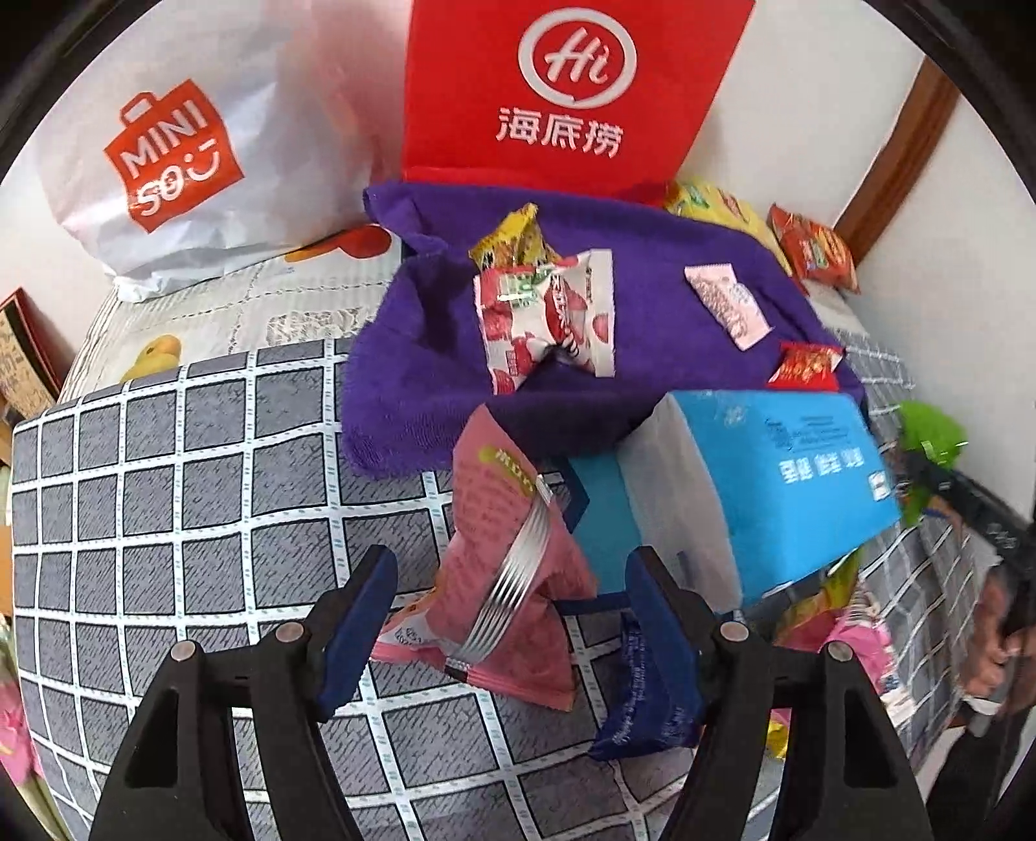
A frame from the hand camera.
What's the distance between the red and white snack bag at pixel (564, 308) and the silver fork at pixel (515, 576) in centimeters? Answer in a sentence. The red and white snack bag at pixel (564, 308) and the silver fork at pixel (515, 576) sit about 12.7 cm from each other.
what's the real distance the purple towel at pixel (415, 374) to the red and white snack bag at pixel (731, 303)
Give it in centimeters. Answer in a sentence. The segment joining the purple towel at pixel (415, 374) and the red and white snack bag at pixel (731, 303) has a length of 24.7 cm.
